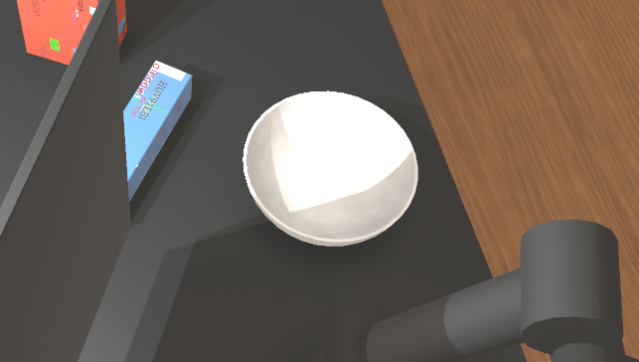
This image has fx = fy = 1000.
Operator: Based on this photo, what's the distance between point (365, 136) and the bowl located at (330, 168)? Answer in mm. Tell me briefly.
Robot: The Euclidean distance from point (365, 136) to the bowl located at (330, 168) measures 49 mm.
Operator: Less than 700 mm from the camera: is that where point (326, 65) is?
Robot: No.
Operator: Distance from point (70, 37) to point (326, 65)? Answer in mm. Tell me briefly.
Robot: The distance separating point (326, 65) and point (70, 37) is roughly 279 mm.
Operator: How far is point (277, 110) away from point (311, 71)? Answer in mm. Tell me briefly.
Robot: Taking depth into account, point (277, 110) and point (311, 71) are 118 mm apart.
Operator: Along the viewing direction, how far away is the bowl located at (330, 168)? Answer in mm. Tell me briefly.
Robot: Along the camera's viewing axis, the bowl located at (330, 168) is 1036 mm out.
